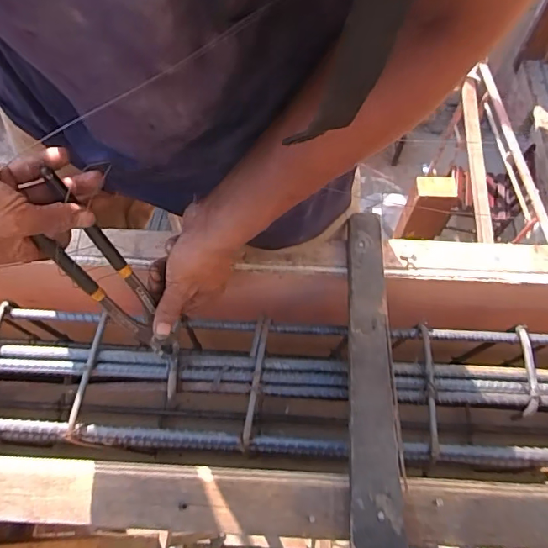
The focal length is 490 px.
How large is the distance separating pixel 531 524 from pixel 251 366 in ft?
0.96

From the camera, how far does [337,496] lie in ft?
1.48

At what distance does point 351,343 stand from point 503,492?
18.8 centimetres

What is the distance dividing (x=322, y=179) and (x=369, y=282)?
168 mm

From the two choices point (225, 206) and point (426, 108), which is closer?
point (426, 108)

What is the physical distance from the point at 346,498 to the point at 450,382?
0.17 metres

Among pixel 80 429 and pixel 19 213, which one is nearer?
pixel 19 213

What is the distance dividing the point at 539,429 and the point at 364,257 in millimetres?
546

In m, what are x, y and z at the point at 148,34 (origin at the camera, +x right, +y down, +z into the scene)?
(-0.054, -0.104, 0.207)

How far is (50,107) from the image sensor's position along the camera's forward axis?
44.1cm

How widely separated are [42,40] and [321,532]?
42.8cm

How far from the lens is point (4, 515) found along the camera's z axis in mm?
448

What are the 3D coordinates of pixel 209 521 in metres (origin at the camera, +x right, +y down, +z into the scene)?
(-0.057, 0.220, 0.445)

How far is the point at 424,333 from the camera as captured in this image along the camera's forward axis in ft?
1.77

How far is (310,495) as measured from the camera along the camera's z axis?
45.5 centimetres

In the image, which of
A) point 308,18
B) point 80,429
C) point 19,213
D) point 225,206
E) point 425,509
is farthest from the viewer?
point 80,429

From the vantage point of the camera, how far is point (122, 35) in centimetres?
20.8

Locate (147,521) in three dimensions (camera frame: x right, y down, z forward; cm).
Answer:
(-11.3, 22.1, 44.6)

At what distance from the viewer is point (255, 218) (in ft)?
1.32

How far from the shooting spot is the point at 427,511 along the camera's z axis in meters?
0.45

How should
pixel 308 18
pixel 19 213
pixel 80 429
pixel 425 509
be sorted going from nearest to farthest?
pixel 308 18 < pixel 19 213 < pixel 425 509 < pixel 80 429

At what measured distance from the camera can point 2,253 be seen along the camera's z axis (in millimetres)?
388

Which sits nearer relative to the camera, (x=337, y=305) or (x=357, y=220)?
(x=357, y=220)
